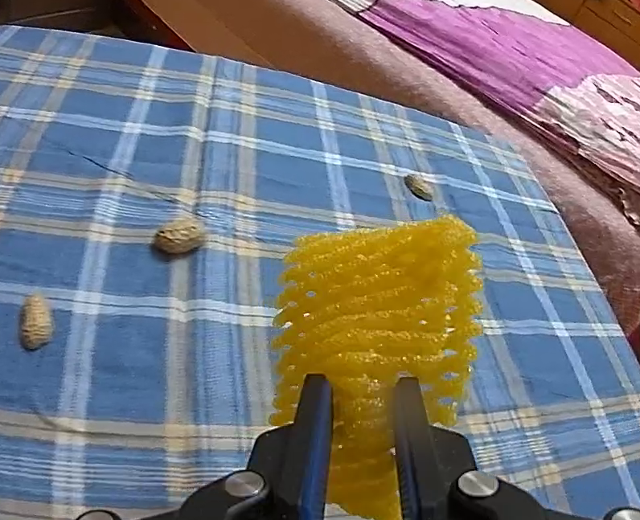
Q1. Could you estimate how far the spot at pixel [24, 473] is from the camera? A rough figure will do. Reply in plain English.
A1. From where the picture was taken, the spot at pixel [24, 473] is about 158 mm away.

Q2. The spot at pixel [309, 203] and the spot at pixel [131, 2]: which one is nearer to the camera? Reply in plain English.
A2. In the depth comparison of the spot at pixel [309, 203] and the spot at pixel [131, 2], the closer one is the spot at pixel [309, 203].

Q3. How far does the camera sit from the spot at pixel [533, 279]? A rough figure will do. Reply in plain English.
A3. The estimated depth of the spot at pixel [533, 279] from the camera is 356 mm.

